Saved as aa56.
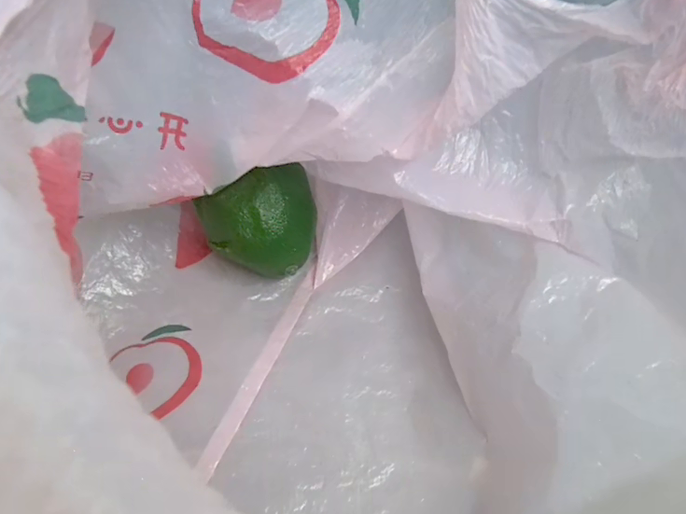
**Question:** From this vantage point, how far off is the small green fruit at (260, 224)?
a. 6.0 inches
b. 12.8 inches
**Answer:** b.

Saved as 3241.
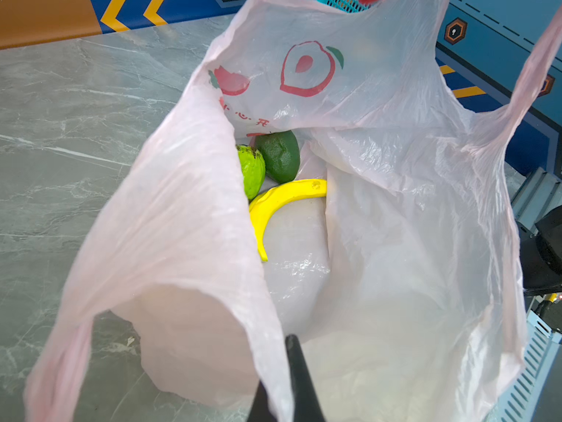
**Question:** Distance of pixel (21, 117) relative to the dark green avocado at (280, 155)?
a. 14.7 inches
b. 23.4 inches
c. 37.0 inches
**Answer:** a.

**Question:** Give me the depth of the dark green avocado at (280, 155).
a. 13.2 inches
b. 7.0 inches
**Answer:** a.

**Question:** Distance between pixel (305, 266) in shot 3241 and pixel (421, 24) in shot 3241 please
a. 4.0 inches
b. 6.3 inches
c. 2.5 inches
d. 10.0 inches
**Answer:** d.

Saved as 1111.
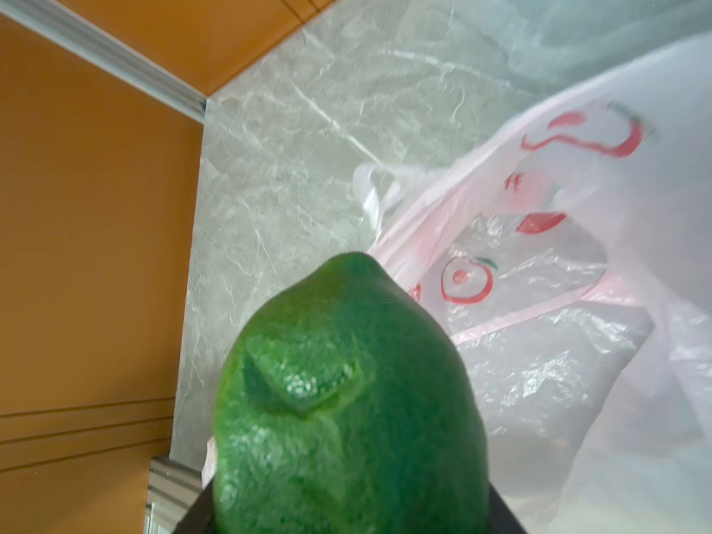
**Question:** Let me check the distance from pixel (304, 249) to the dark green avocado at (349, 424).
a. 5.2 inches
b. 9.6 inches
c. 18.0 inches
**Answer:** c.

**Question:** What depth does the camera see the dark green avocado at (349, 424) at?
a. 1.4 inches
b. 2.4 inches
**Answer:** b.

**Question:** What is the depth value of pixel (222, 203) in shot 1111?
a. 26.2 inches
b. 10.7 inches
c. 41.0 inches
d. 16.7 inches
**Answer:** a.

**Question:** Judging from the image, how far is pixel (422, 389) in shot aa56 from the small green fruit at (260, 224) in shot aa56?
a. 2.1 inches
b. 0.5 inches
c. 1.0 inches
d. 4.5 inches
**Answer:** d.

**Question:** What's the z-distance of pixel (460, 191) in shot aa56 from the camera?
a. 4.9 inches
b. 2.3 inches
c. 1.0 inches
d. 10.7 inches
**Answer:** d.

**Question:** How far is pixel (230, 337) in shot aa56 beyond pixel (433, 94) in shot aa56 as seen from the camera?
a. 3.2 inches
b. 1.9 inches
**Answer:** a.

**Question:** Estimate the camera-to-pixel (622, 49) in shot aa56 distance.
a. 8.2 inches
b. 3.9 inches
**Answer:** a.

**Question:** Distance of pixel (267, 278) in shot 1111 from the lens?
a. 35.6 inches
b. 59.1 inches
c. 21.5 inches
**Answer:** c.

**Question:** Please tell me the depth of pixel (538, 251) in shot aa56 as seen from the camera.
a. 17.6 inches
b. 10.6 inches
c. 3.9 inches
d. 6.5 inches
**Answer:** b.

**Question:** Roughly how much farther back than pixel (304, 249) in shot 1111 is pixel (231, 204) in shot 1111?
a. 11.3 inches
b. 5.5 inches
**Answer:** b.

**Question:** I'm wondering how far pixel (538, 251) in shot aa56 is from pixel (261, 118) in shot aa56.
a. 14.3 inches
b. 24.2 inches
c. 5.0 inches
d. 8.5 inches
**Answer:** c.

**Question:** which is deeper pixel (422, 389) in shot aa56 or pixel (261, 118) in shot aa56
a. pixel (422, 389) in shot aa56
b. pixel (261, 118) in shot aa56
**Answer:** a.

